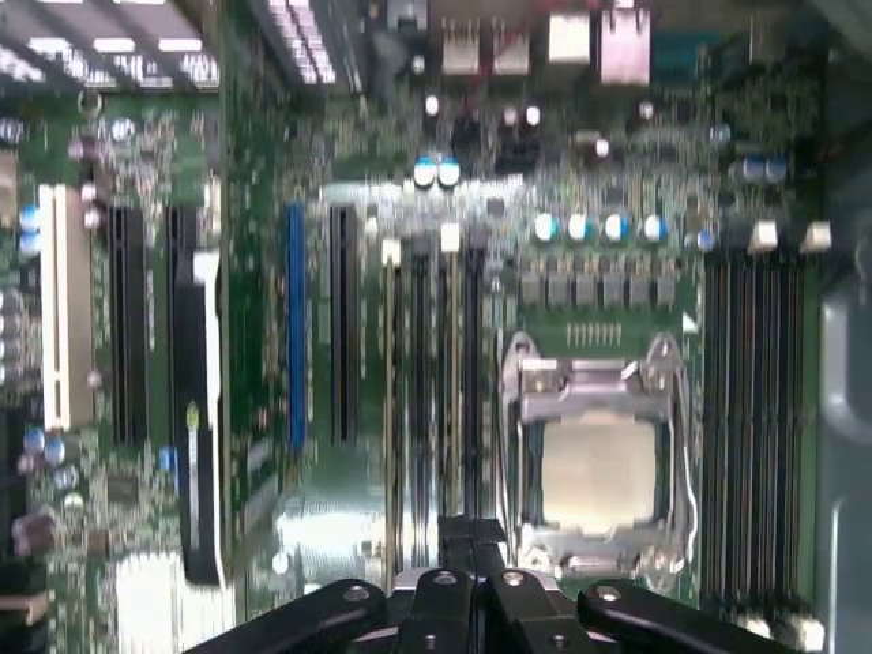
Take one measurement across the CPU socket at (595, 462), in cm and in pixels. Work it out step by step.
True span ≈ 7.5 cm
Edges: (497, 461), (691, 463)
Span in the image = sqrt((691 - 497)^2 + (463 - 461)^2) = 194 px
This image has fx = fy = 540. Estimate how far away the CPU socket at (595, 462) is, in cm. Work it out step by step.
Depth = focal length * true span / span in the image = 540 * 7.5 / 194 = 20.9 cm
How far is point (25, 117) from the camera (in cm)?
20.1
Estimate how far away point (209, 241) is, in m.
0.204
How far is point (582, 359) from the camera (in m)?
0.208
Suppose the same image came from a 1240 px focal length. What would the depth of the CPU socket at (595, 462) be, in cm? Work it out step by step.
Depth = focal length * true span / span in the image = 1240 * 7.5 / 194 = 47.9 cm
